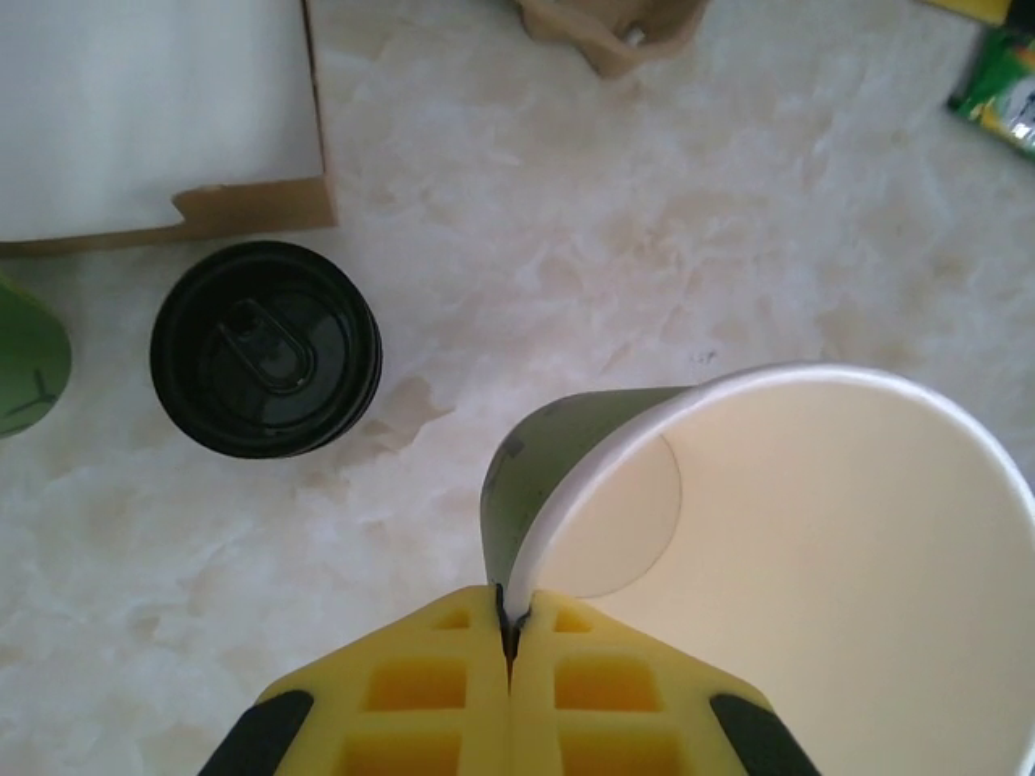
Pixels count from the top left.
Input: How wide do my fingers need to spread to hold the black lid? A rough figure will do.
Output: 0.09 m
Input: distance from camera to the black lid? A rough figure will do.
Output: 0.28 m
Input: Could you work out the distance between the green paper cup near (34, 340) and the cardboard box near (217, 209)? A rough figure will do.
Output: 0.09 m
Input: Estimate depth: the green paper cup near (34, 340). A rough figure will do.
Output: 0.24 m
